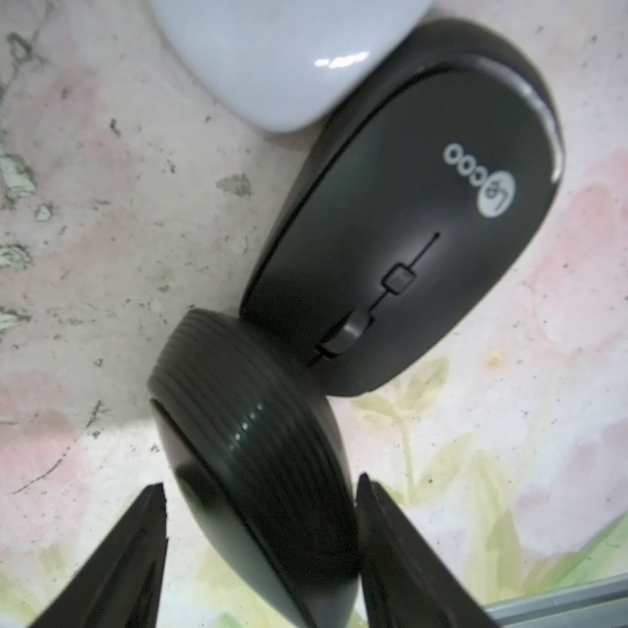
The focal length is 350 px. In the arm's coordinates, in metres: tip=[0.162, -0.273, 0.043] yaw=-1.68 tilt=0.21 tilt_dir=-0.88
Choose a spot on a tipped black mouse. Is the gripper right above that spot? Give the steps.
Tipped black mouse: at (256, 468)
Going straight down, the gripper lands at: (248, 424)
Gap right in the picture ≈ -0.003 m
Gap up in the picture ≈ 0.026 m (measured in the arm's xy plane; from this camera angle, the point appears below the landing spot)
Picture right, in the arm's axes = (cos(yaw), sin(yaw)) = (cos(-1.68), sin(-1.68)) = (-0.109, -0.994)
Picture up, in the arm's axes = (-sin(yaw), cos(yaw)) = (0.994, -0.109)
Move = gap right × picture right + gap up × picture up = -0.003 × (-0.109, -0.994) + 0.026 × (0.994, -0.109) = (0.026, 0.000) m
New position = tip + move = (0.162, -0.273) + (0.026, 0.000) = (0.188, -0.273) m
Length of the move = √(0.026² + 0.000²) = 0.026 m
Lined up (within 0.02 m)? 0.026 ≥ 0.02, so no
